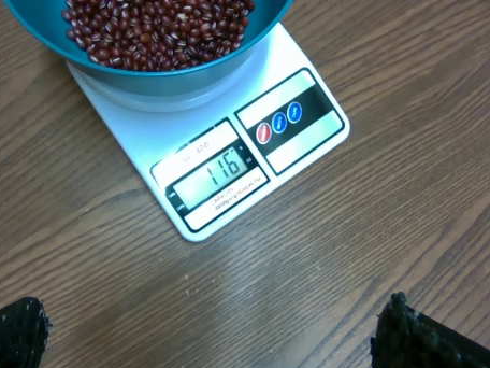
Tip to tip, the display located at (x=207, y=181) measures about 5.1 centimetres.
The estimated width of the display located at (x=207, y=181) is 2.0 centimetres.
